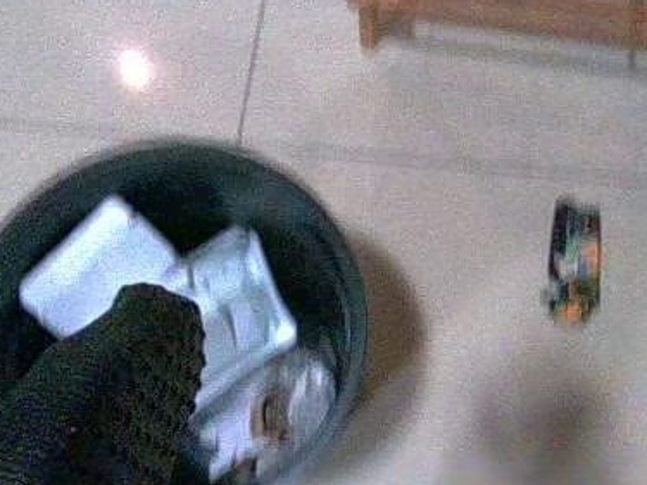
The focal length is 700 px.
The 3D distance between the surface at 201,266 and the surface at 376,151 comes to 27 centimeters.
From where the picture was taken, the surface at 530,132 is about 71 centimeters away.
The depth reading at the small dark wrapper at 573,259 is 64 centimeters.
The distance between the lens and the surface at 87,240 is 49 centimeters.
